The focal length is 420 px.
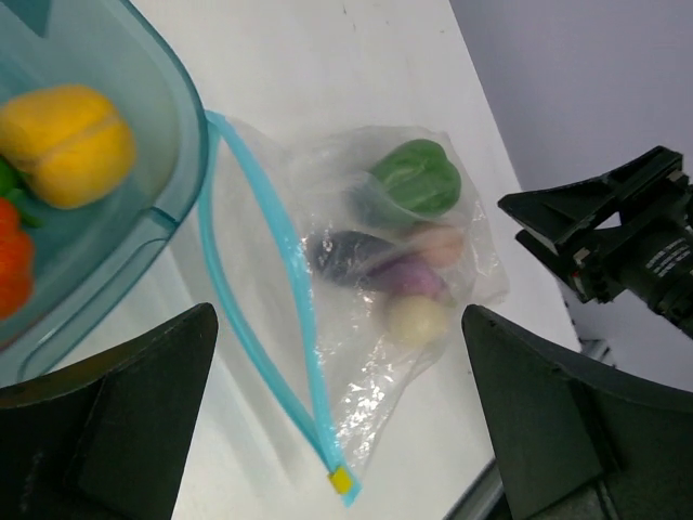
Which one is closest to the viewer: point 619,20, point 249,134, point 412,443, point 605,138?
point 249,134

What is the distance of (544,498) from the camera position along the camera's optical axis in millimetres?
93

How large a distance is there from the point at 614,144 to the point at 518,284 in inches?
9.54

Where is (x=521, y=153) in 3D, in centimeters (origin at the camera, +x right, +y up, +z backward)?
(27.3, 17.4, -66.1)

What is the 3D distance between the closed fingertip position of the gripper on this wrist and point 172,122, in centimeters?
15.1

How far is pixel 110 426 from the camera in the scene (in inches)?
3.24

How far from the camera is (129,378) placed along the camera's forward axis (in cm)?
8.9

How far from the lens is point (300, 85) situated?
384 mm

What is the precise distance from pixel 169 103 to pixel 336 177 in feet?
0.60

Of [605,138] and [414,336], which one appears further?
[605,138]

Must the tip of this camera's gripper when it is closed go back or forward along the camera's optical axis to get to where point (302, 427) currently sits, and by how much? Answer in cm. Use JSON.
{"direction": "forward", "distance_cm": 13.2}

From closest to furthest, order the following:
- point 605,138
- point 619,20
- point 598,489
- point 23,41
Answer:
1. point 598,489
2. point 23,41
3. point 619,20
4. point 605,138

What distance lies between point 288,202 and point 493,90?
0.47m

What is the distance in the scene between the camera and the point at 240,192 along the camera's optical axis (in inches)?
12.77

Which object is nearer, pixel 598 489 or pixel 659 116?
pixel 598 489

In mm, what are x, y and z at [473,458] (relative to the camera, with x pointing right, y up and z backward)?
(125, -194, -417)

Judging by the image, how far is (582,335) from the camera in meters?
0.69

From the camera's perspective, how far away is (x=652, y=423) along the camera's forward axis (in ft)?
0.20

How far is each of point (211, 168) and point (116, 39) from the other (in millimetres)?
105

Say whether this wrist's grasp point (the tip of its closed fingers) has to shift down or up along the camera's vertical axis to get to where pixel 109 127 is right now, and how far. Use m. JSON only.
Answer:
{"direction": "up", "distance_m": 0.092}

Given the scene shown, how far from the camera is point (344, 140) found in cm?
40.4

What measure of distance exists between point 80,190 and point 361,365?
0.24 metres

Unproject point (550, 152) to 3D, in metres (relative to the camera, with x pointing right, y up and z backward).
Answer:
(0.305, 0.168, -0.631)

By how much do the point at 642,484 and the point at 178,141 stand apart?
0.23 meters

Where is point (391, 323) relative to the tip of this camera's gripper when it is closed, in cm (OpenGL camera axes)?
(4.2, -3.5, -23.9)

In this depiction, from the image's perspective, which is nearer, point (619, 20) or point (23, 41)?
point (23, 41)

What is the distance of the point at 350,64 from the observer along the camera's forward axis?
17.00 inches
